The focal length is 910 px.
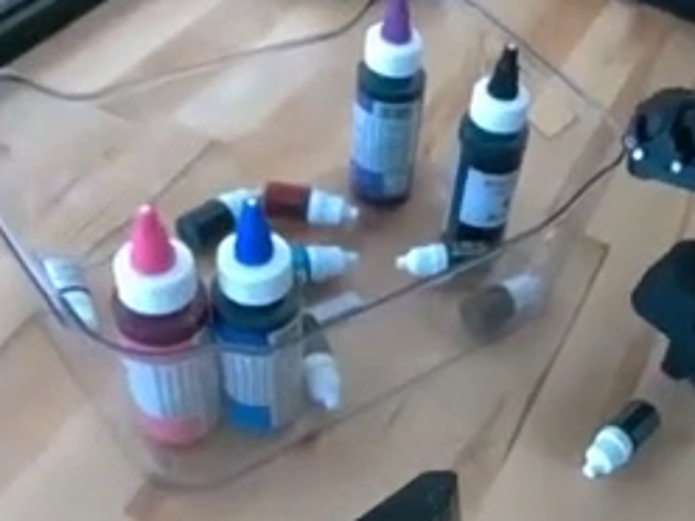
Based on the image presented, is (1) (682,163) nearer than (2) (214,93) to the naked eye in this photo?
Yes

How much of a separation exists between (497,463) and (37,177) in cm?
28.7

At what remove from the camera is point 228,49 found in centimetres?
62.0

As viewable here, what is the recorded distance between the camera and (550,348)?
1.511ft

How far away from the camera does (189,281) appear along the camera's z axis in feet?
1.17

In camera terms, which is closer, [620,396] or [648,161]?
[648,161]

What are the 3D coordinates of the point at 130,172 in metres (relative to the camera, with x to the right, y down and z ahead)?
(-0.112, -0.046, 0.533)

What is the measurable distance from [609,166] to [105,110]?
11.75 inches

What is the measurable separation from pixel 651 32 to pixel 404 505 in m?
0.66

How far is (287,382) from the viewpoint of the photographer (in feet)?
1.29

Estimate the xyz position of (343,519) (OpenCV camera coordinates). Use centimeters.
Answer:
(-0.1, 11.1, 38.9)

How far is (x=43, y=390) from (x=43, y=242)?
0.302 ft

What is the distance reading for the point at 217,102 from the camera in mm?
582

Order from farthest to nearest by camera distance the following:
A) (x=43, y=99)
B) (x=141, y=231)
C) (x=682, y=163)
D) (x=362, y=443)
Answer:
(x=43, y=99)
(x=362, y=443)
(x=682, y=163)
(x=141, y=231)

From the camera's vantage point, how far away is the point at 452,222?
1.613ft

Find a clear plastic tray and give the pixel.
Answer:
(68, 183)

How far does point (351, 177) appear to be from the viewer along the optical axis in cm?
52.7

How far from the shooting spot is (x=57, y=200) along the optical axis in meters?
0.52
